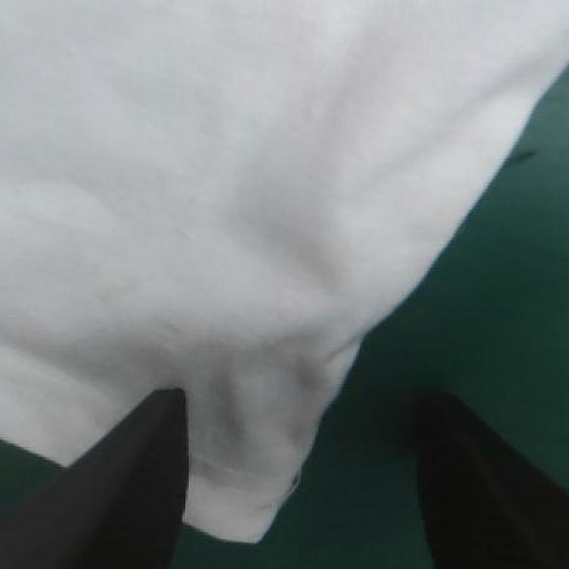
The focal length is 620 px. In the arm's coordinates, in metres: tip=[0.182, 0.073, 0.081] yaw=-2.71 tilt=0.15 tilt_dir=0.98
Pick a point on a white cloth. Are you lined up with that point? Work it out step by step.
White cloth: at (156, 194)
Going straight down, the gripper lands at: (307, 416)
Gap right in the picture ≈ -0.029 m
Gap up in the picture ≈ 0.045 m
Picture right, in the arm's axes = (cos(yaw), sin(yaw)) = (cos(-2.71), sin(-2.71)) = (-0.908, -0.418)
Picture up, in the arm's axes = (-sin(yaw), cos(yaw)) = (0.418, -0.908)
Move = gap right * picture right + gap up * picture up = -0.029 * (-0.908, -0.418) + 0.045 * (0.418, -0.908) = (0.045, -0.029) m
New position = tip + move = (0.182, 0.073) + (0.045, -0.029) = (0.227, 0.044) m
Length of the move = sqrt(0.045^2 + (-0.029)^2) = 0.054 m
Lined up (within 0.02 m)? 0.054 >= 0.02, so no
